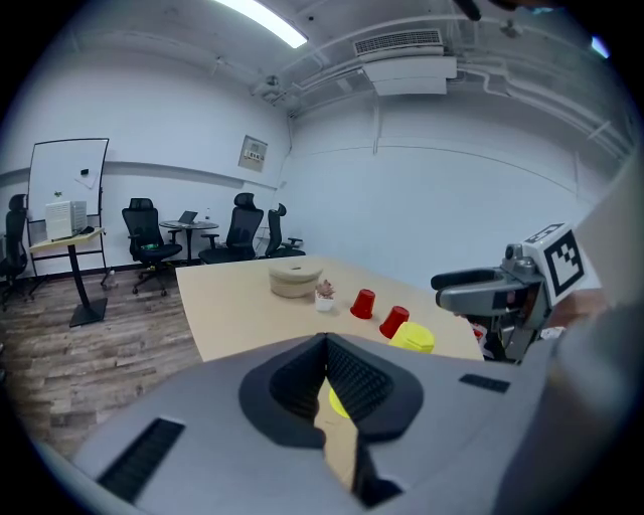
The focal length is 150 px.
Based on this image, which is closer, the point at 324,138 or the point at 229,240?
the point at 229,240

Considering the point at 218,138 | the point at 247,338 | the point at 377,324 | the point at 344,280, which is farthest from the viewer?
the point at 218,138

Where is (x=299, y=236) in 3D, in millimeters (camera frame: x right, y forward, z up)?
(-379, 2548, 369)

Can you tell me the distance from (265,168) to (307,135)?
97.4cm

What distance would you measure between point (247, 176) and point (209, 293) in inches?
100.11

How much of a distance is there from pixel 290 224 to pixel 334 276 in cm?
212.5

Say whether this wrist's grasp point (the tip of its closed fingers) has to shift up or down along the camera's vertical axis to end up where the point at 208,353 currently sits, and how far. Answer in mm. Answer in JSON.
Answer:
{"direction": "down", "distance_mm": 119}

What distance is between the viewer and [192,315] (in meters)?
0.283

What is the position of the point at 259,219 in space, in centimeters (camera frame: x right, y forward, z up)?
(-74.5, 170.7, 46.4)

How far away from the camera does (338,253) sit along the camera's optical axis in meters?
2.115

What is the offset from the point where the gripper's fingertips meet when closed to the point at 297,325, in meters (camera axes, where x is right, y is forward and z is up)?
(-0.068, 0.246, -0.113)

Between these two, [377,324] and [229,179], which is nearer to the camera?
[377,324]

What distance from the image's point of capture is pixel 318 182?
7.305 ft

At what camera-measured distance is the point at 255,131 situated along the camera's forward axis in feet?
6.548

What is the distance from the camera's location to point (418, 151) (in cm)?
135.3

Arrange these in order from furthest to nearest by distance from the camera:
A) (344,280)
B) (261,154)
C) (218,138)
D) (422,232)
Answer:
1. (261,154)
2. (218,138)
3. (422,232)
4. (344,280)

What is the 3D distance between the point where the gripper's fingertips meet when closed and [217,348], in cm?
26.3

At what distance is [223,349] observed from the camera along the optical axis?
0.231 meters

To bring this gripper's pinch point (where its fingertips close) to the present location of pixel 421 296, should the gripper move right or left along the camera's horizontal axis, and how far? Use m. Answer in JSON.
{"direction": "right", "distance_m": 0.510}

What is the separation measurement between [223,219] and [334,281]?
2412mm

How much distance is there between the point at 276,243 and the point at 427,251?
1892 mm

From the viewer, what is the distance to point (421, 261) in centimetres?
148.7

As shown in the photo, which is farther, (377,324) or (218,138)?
(218,138)

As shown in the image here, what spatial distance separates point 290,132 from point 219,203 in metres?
1.935

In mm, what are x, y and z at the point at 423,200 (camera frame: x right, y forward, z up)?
(1098, 1409, 629)

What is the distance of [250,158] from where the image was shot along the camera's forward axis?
84.53 inches

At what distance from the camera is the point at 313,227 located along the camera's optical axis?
2349 mm
